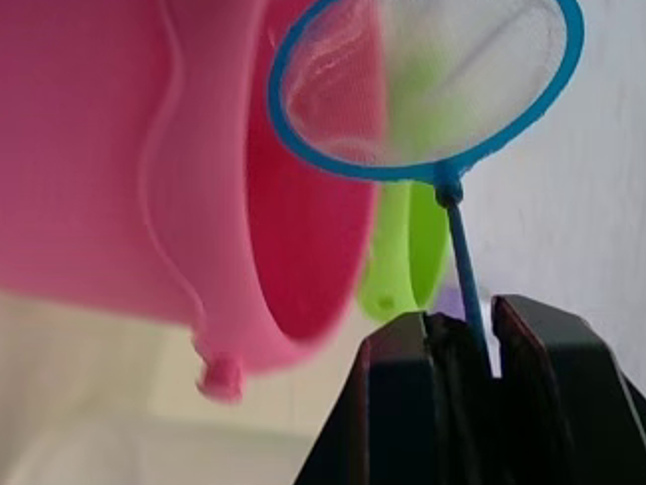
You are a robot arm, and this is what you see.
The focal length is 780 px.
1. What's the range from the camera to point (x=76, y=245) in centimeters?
18.8 cm
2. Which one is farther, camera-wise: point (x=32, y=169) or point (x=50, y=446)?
Point (x=50, y=446)
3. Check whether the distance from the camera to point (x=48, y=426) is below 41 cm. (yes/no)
Yes
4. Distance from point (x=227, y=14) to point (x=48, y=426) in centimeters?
16.8 cm
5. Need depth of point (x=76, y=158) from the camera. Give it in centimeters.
17.9 cm
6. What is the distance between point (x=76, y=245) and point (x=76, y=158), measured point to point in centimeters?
2.2 cm
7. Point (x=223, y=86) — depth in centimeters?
16.5 cm
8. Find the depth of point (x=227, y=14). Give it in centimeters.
16.7 cm
